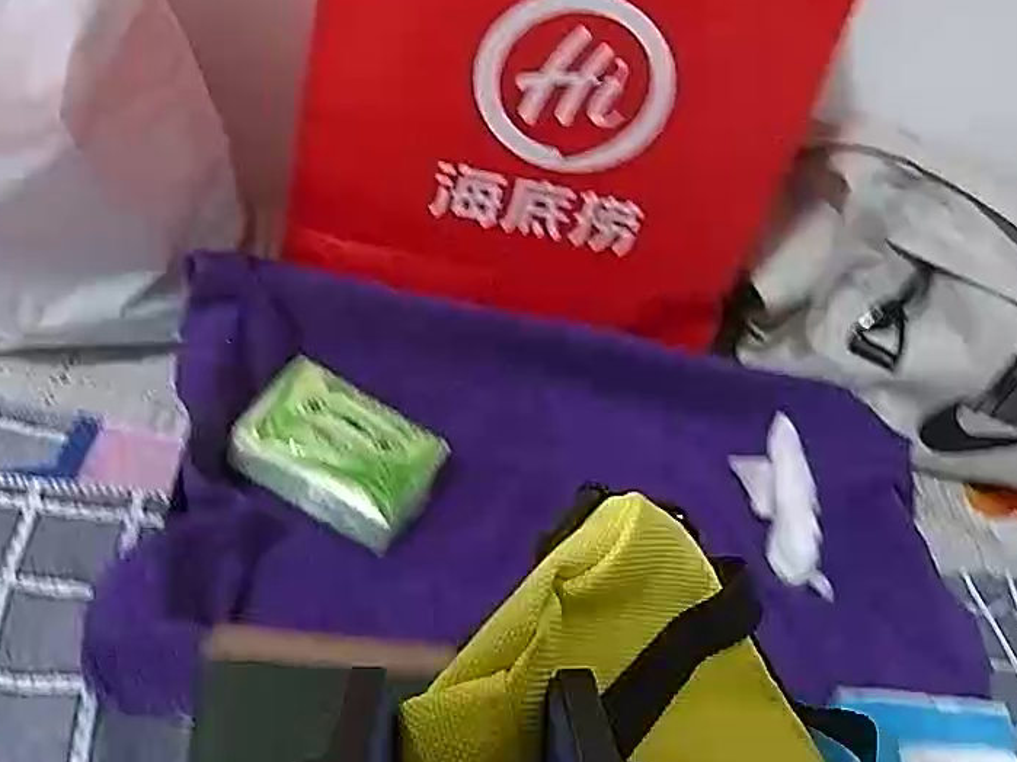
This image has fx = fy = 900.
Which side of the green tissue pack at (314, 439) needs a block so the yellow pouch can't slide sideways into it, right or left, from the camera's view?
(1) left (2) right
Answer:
2
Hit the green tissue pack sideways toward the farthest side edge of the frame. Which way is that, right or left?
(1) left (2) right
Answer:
2
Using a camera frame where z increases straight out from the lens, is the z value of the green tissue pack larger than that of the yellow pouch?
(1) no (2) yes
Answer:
2
